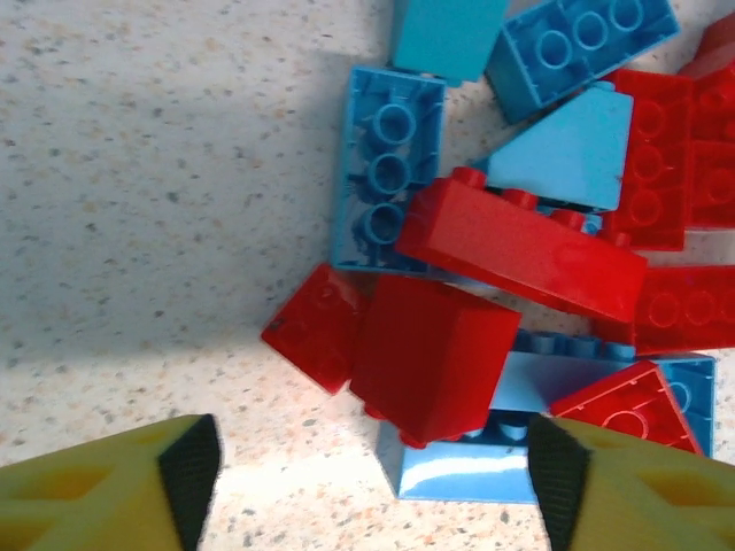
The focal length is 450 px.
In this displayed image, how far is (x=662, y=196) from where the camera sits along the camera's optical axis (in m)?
0.163

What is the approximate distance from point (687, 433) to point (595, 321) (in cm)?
5.7

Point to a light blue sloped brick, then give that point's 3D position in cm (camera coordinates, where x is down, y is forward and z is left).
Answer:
(569, 155), at (-3.9, 14.4, -6.5)

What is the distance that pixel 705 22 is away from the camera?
0.188 m

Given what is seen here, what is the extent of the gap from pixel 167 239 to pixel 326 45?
89mm

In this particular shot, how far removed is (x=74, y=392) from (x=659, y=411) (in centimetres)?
18.5

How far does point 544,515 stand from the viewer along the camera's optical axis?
0.283 ft

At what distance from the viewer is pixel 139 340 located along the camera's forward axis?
0.151 metres

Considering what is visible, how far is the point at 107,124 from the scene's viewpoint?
0.147 meters

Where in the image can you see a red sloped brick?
(432, 356)

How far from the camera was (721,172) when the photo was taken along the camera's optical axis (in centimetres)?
16.6

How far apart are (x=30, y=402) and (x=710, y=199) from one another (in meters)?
0.250

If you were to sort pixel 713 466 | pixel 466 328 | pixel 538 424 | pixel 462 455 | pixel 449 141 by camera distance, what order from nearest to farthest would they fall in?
pixel 713 466 < pixel 538 424 < pixel 466 328 < pixel 462 455 < pixel 449 141

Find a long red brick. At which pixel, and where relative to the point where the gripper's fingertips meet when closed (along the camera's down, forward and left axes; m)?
(521, 248), offset (-0.041, 0.023, -0.039)

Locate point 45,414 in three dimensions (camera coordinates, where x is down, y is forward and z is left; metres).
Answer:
(0.046, 0.146, 0.106)

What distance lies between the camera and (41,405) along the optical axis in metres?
0.146

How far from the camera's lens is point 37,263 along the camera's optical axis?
0.144m

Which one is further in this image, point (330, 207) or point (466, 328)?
point (330, 207)

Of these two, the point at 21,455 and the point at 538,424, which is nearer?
the point at 538,424

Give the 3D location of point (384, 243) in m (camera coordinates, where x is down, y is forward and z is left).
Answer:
(-0.010, 0.147, -0.005)
